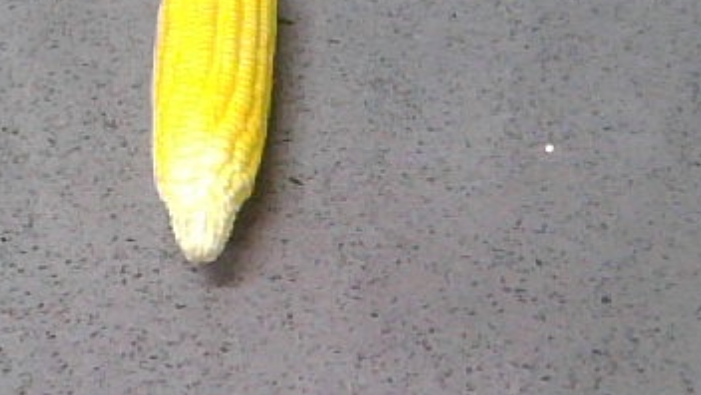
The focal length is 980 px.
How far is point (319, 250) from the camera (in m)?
0.372
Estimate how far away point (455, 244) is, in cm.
37.2
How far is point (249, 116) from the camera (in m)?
0.370
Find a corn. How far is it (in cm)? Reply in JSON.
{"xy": [218, 10], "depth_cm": 39.8}
